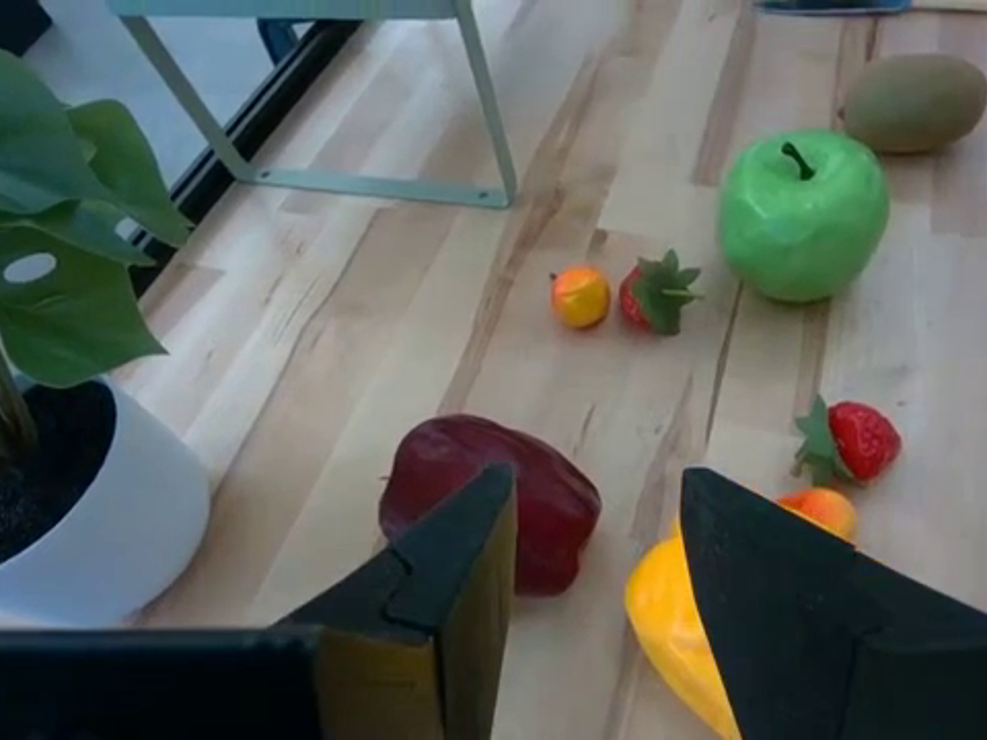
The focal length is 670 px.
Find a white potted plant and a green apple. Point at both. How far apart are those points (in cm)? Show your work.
White potted plant: pixel (42, 500), depth ≈ 25.2 cm
Green apple: pixel (805, 194), depth ≈ 28.5 cm
Gap in the image plane ≈ 33.0 cm
Depth gap = 28.5 - 25.2 = 3.3 cm
Straight-line distance = sqrt(gap in the image plane^2 + depth gap^2) = sqrt(33.0^2 + 3.3^2) = 33.2 cm
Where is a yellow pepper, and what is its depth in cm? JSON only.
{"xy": [659, 593], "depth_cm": 21.0}
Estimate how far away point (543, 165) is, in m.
0.425
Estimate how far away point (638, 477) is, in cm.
29.4
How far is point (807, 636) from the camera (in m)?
0.066
